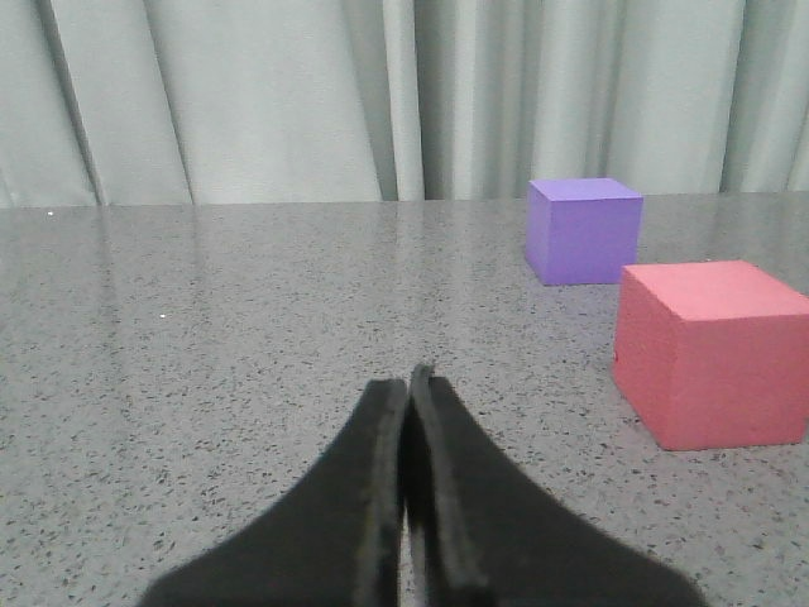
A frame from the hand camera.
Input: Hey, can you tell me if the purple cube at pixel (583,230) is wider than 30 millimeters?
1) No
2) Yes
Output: 2
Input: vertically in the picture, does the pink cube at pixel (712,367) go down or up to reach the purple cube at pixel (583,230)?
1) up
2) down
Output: 1
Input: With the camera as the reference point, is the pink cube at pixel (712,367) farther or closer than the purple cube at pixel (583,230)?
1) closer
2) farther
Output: 1
